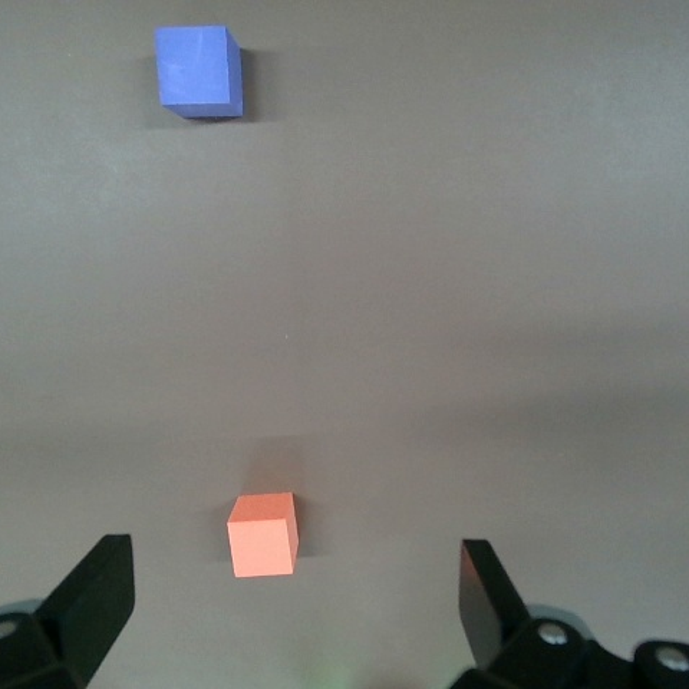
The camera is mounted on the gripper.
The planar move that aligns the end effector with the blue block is 10 centimeters to the left and 26 centimeters up.
